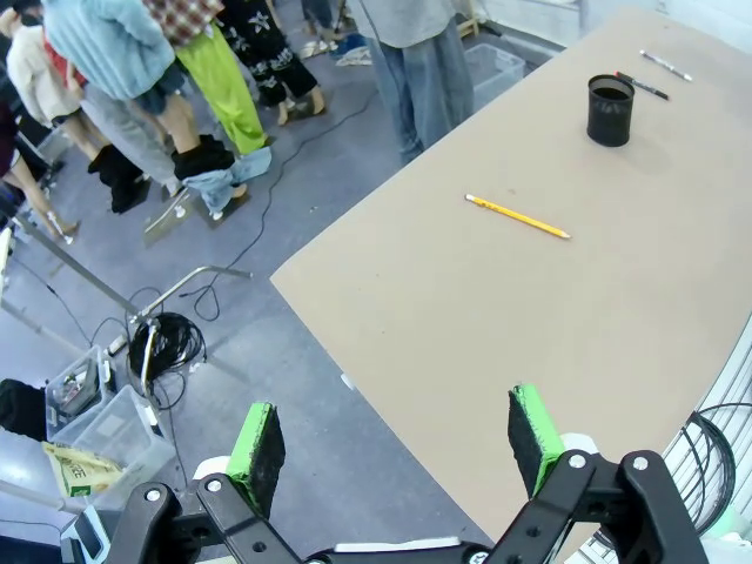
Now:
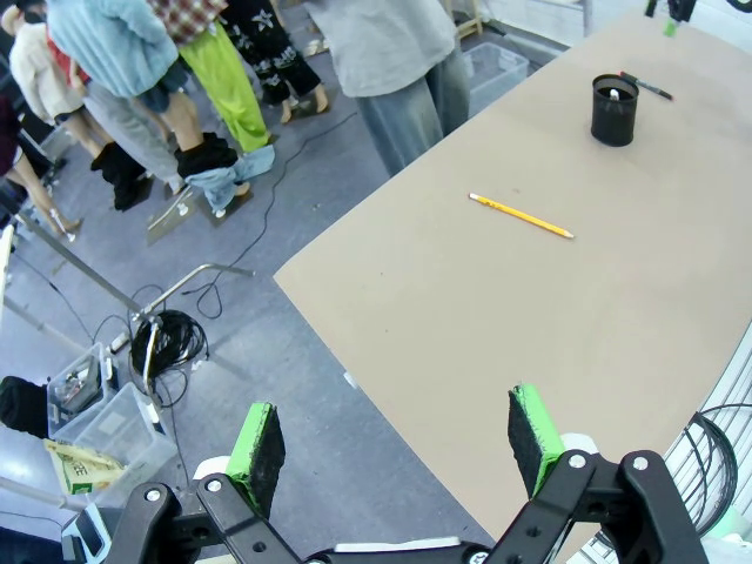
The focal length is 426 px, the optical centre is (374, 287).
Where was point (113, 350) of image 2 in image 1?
[111, 353]
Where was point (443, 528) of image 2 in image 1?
[442, 528]
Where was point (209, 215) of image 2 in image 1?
[206, 217]
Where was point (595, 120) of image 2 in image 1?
[591, 120]
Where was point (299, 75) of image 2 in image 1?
[295, 77]
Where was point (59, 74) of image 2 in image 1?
[56, 77]
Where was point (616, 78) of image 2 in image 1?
[611, 78]
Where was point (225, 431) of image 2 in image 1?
[223, 434]
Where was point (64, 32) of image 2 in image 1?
[60, 34]
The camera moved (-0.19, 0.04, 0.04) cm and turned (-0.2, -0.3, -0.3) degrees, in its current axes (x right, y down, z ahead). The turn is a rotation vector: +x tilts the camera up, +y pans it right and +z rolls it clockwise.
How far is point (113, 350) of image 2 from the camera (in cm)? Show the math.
Match in image 1: (111, 353)
Lens distortion: too large to triangulate
Estimated depth ~ 197.6 cm
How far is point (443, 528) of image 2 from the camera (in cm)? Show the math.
Match in image 1: (442, 528)
Lens distortion: too large to triangulate
Estimated depth ~ 117.1 cm
